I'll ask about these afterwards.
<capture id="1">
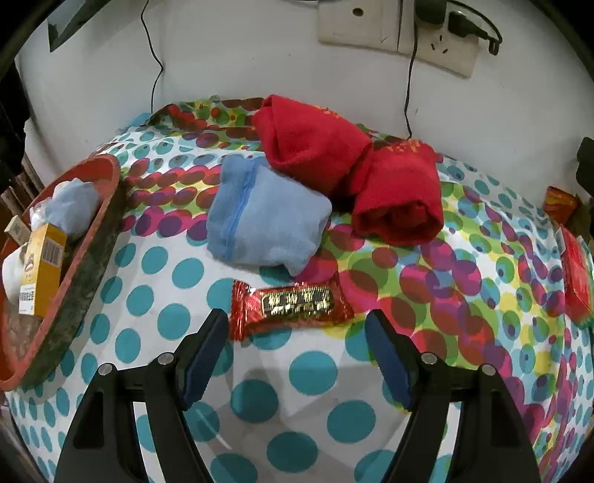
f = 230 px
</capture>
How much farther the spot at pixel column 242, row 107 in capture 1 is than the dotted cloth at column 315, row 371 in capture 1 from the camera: 15 centimeters.
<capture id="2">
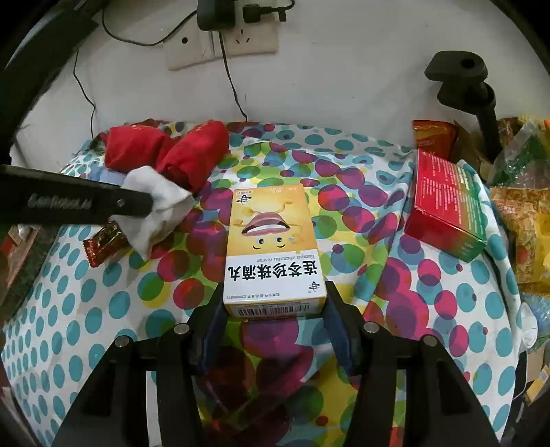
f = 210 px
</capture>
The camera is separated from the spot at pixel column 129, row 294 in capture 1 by 13 centimeters.
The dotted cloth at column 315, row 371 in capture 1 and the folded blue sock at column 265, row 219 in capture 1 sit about 8 centimeters from each other.
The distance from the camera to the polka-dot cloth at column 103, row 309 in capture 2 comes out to 12 centimeters.
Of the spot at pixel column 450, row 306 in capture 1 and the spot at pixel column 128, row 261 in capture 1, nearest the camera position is the spot at pixel column 450, row 306 in capture 1.
